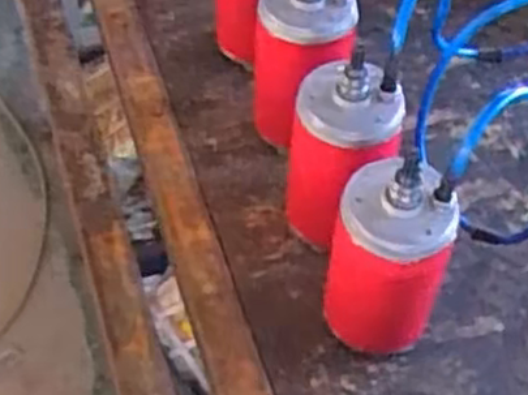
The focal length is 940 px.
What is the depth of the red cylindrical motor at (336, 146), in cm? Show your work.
Edge pixels: (357, 50), (328, 248)
True size ≈ 14.6 cm
Size in pixels = √((357 - 328)² + (248 - 50)²) = 200 px
Depth = focal length × true size / size in pixels = 940 × 14.6 / 200 = 68.6 cm
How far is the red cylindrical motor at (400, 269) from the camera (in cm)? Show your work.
Edge pixels: (410, 157), (370, 354)
True size ≈ 13.7 cm
Size in pixels = √((410 - 370)² + (354 - 157)²) = 201 px
Depth = focal length × true size / size in pixels = 940 × 13.7 / 201 = 64.1 cm
